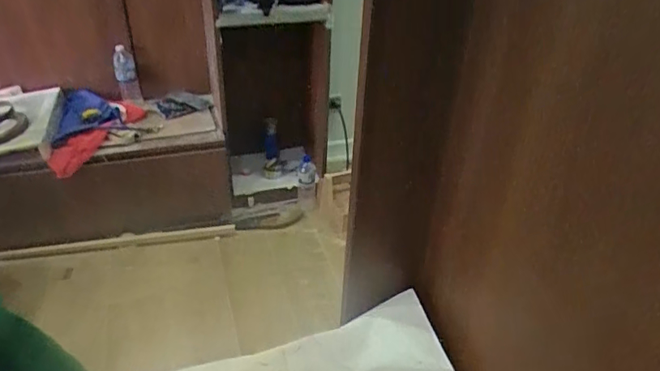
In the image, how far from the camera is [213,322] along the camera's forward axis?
5.407ft

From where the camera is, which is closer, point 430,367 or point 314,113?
point 430,367

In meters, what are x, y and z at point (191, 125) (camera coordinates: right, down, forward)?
(-0.459, -0.201, 1.667)

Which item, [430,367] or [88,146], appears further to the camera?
[88,146]

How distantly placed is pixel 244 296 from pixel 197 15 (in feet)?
3.18

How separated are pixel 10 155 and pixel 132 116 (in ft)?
1.31

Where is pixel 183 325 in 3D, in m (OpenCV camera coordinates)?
(-0.465, 0.444, 1.595)

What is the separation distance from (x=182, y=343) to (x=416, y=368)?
1184 mm

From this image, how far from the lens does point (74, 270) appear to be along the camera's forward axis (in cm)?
166.7

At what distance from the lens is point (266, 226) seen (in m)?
1.93

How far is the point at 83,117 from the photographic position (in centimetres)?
167.7

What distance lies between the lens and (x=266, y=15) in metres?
1.22

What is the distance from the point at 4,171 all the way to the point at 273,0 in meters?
1.11

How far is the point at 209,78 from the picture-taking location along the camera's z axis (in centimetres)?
172.8

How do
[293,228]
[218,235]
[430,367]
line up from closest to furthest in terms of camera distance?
[430,367]
[218,235]
[293,228]

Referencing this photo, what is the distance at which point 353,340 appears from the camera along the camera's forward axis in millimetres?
583

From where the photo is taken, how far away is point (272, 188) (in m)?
1.97

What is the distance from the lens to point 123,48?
1.66 meters

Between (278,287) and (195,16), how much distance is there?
95.3 centimetres

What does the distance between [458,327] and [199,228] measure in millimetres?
1333

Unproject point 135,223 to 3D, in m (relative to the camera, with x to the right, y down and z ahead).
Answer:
(-0.669, 0.130, 1.729)

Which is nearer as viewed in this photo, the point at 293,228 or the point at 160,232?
the point at 160,232

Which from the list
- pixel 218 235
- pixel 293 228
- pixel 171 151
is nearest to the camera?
pixel 171 151
